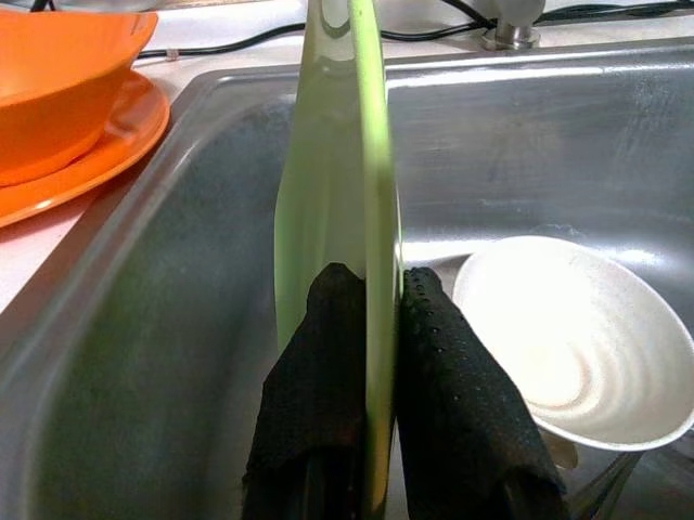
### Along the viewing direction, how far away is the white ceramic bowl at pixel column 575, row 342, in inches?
The white ceramic bowl at pixel column 575, row 342 sits about 13.0 inches away.

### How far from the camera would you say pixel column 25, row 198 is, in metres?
The depth is 0.211 metres.

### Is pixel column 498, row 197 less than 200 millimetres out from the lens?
No.

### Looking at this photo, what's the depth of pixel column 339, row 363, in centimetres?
It's 6.4 centimetres away.

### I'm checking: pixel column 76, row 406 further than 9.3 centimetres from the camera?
Yes.

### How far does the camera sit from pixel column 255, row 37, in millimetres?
Approximately 394 millimetres.

